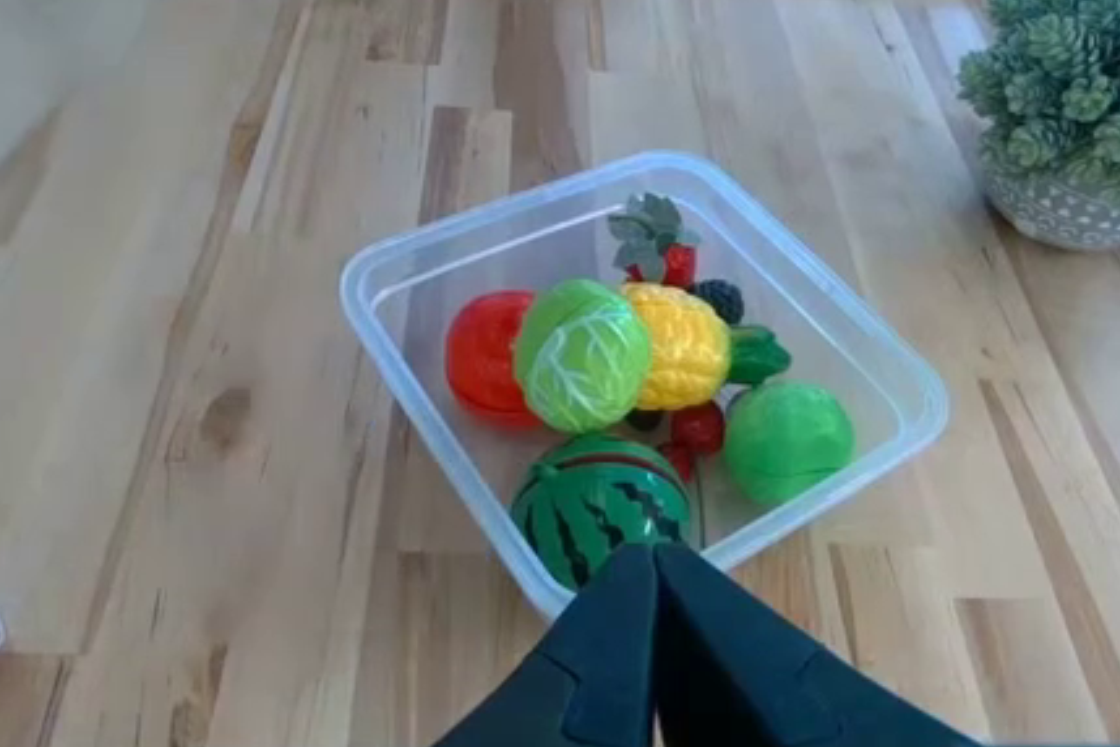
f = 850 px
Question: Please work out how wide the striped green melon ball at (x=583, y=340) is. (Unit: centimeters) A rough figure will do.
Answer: 5 cm.

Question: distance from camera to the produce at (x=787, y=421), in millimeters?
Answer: 326 mm.

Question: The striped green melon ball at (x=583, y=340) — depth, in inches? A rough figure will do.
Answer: 11 in.

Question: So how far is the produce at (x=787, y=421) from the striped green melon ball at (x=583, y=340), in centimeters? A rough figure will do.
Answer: 9 cm.

